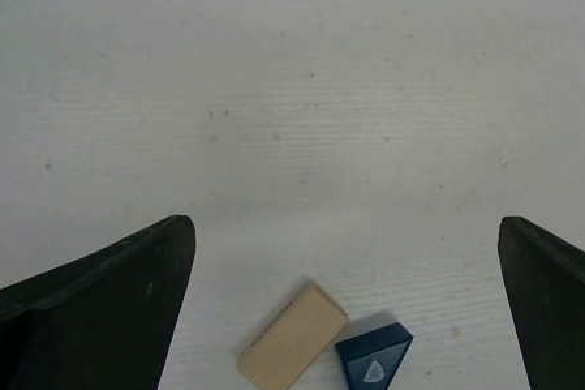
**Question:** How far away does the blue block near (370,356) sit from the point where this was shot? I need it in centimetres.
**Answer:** 26.7

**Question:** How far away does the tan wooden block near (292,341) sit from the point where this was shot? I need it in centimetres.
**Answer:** 27.3

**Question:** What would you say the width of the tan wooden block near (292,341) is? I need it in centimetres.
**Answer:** 3.1

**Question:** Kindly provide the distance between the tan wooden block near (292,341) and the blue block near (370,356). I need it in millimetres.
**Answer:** 43

